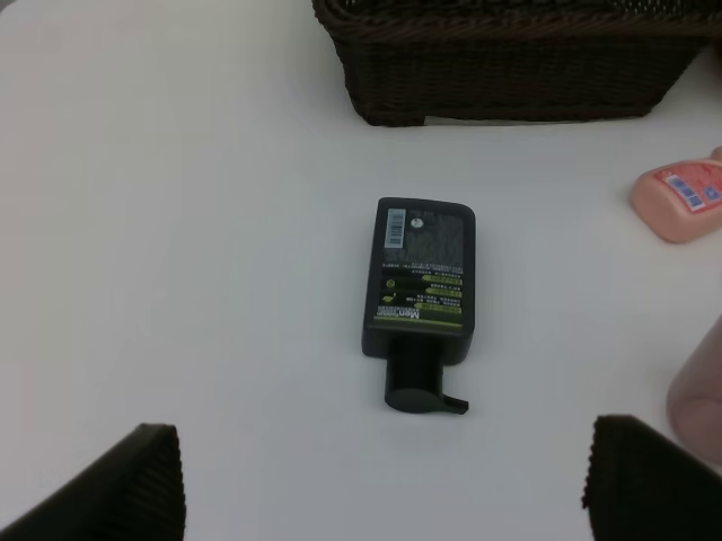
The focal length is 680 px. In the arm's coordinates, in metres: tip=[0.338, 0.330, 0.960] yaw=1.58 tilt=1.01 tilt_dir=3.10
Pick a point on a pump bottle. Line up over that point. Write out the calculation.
Pump bottle: pixel (420, 287)
Going straight down, the gripper lands: below the picture
Offset right in the picture ~ 0.045 m
Offset up in the picture ~ 0.175 m
Picture right, in the arm's axes = (cos(yaw), sin(yaw)) = (cos(1.58), sin(1.58)) = (-0.009, 1.000)
Picture up, in the arm's axes = (-sin(yaw), cos(yaw)) = (-1.000, -0.009)
Move = offset right * picture right + offset up * picture up = 0.045 * (-0.009, 1.000) + 0.175 * (-1.000, -0.009) = (-0.175, 0.043) m
New position = tip + move = (0.338, 0.330) + (-0.175, 0.043) = (0.163, 0.373) m
Distance to move = sqrt((-0.175)**2 + 0.043**2) = 0.180 m
Lined up already (within 0.02 m)? 0.180 >= 0.02, so no
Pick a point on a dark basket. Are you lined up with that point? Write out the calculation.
Dark basket: pixel (509, 67)
Going straight down, the gripper lands: below the picture
Offset right in the picture ~ 0.110 m
Offset up in the picture ~ 0.339 m
Picture right, in the arm's axes = (cos(yaw), sin(yaw)) = (cos(1.58), sin(1.58)) = (-0.009, 1.000)
Picture up, in the arm's axes = (-sin(yaw), cos(yaw)) = (-1.000, -0.009)
Move = offset right * picture right + offset up * picture up = 0.110 * (-0.009, 1.000) + 0.339 * (-1.000, -0.009) = (-0.340, 0.107) m
New position = tip + move = (0.338, 0.330) + (-0.340, 0.107) = (-0.002, 0.437) m
Distance to move = sqrt((-0.340)**2 + 0.107**2) = 0.356 m
Lined up (within 0.02 m)? 0.356 >= 0.02, so no
